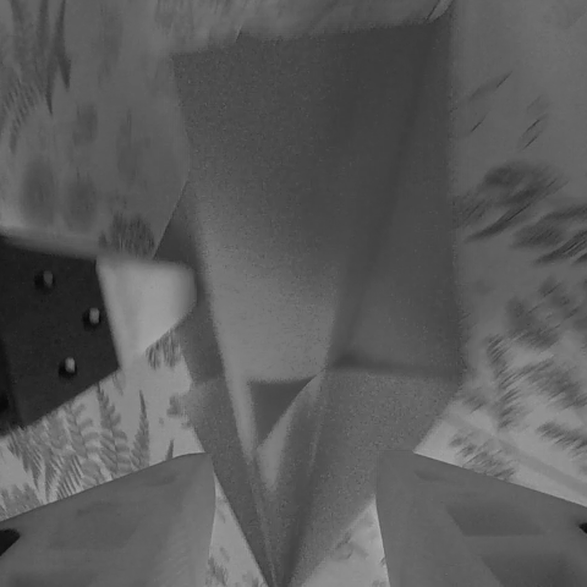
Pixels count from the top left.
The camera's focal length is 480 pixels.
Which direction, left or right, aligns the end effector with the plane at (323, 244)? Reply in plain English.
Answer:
Right, judging by the image.
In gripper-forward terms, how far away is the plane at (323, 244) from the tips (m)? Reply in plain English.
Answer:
Approx. 0.074 metres.
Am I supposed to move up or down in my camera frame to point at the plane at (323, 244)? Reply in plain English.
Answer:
Shift up.
